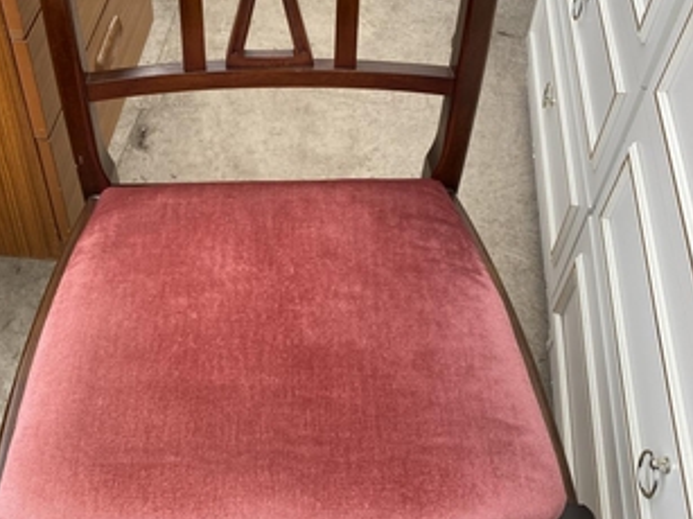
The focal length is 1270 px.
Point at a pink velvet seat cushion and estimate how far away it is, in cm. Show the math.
Pixel: (276, 380)
Endpoints: (28, 384), (524, 375)
Span in pixels = sqrt((524 - 28)^2 + (384 - 375)^2) = 496 px
Real span ≈ 44.6 cm
Depth = focal length * real span / span in pixels = 1270 * 44.6 / 496 = 114.2 cm
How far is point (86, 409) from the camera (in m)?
1.121
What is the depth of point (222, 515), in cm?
107.0
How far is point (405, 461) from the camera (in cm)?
109.2
